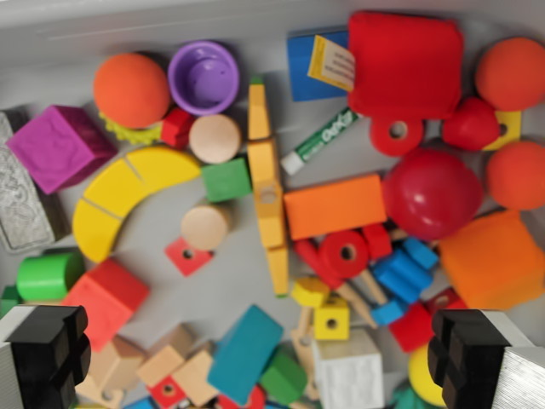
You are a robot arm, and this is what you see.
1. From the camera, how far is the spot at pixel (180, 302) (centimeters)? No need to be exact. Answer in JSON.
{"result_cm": 44}
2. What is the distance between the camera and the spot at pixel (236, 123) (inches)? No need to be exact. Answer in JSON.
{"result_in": 16}
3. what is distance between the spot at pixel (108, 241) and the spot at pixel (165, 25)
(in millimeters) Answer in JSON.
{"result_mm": 204}
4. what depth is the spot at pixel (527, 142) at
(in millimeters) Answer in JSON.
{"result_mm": 380}
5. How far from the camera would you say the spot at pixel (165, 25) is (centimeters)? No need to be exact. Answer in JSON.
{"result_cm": 32}
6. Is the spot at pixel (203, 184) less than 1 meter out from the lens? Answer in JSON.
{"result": true}
